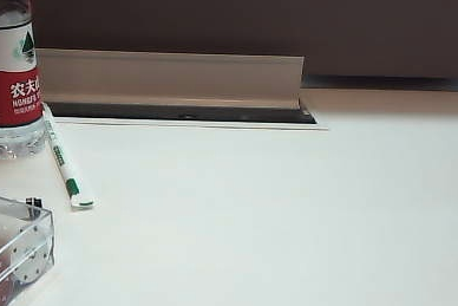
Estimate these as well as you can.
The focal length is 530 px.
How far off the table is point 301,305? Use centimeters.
0.0
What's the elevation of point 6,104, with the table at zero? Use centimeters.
5.6
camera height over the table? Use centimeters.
22.6
